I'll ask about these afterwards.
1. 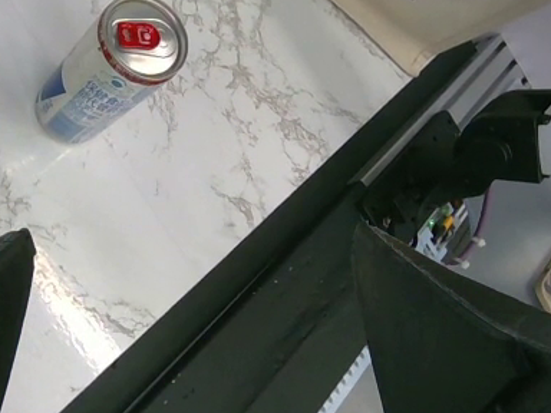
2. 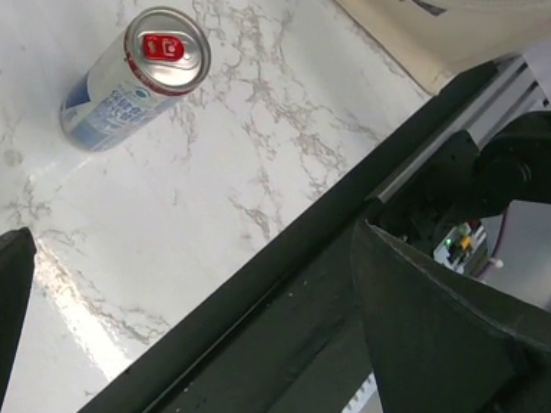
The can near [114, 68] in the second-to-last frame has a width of 5 cm.
